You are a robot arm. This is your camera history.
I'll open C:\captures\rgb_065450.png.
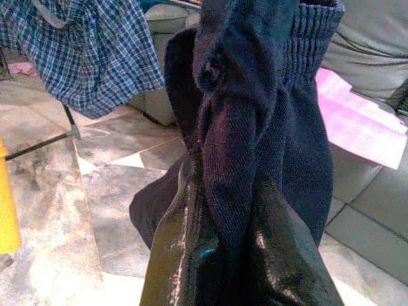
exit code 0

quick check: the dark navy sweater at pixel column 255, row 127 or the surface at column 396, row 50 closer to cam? The dark navy sweater at pixel column 255, row 127 is closer to the camera.
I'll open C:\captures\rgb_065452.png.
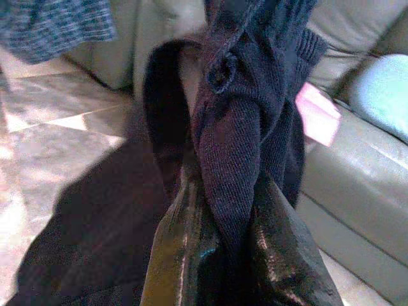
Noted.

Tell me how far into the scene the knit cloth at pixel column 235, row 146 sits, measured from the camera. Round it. Approximately 6 centimetres.
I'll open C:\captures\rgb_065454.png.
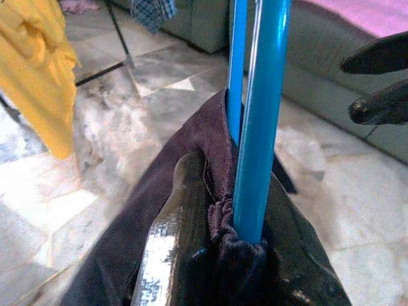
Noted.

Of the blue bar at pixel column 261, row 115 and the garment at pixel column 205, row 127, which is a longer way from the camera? The garment lies farther out.
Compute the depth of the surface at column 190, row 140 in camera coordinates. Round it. Maybe 12 centimetres.
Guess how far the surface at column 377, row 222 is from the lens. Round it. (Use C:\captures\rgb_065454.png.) It's about 84 centimetres away.
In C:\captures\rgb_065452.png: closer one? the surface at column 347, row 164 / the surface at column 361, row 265 The surface at column 347, row 164 is closer.
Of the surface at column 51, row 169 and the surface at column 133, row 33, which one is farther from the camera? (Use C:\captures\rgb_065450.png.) The surface at column 51, row 169 is more distant.
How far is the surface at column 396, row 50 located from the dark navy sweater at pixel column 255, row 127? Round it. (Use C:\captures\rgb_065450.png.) It's about 126 centimetres.
